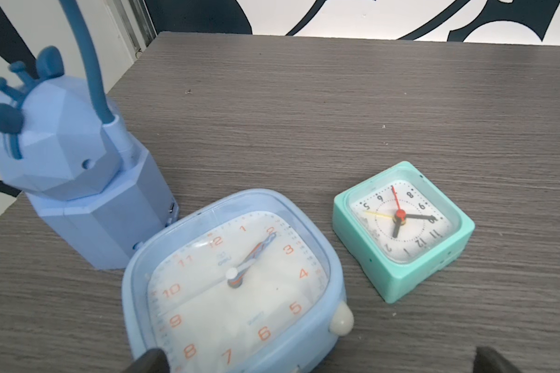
Name the side of the blue giraffe-shaped lamp where the blue alarm clock seen at (232, 301) isn't, right or left.
=> left
Which way should the camera pan to push the blue giraffe-shaped lamp out of the frame as quickly as possible: right or left?
=> right
If I put my fingers on the left side of the blue alarm clock seen at (232, 301), from the camera's view, are they between the blue alarm clock seen at (232, 301) and the small teal clock seen at (403, 228)?
=> no
